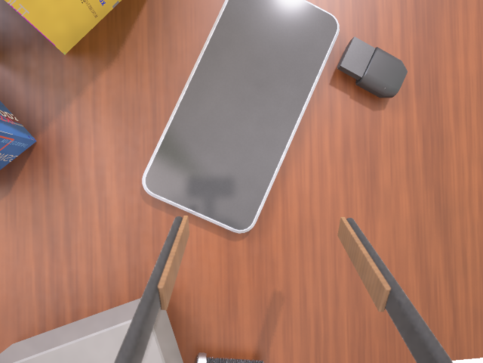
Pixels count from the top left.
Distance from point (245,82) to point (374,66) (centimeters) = 8 cm
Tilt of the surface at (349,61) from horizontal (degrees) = 0°
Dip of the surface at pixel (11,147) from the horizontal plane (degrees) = 90°
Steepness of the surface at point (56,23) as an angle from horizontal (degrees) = 90°
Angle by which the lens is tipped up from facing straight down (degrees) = 6°
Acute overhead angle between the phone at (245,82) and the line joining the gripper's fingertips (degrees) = 66°
